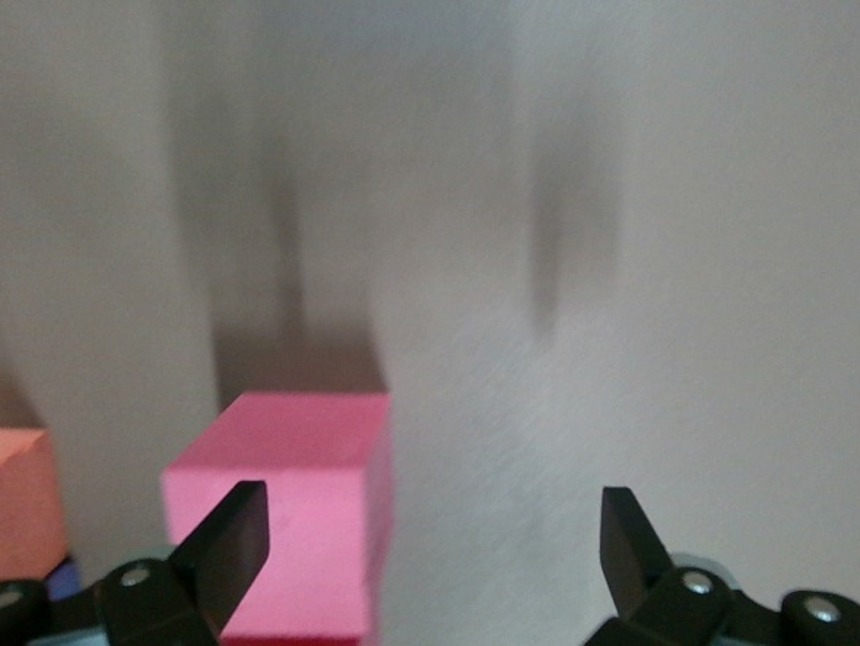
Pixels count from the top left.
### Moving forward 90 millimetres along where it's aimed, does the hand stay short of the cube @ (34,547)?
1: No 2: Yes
1: No

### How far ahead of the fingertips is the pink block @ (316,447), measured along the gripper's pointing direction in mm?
14 millimetres

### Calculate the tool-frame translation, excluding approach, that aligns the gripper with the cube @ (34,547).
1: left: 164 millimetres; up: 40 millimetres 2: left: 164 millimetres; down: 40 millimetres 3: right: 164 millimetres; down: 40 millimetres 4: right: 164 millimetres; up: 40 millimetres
2: left: 164 millimetres; down: 40 millimetres

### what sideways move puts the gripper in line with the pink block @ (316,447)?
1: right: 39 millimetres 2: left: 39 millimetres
2: left: 39 millimetres

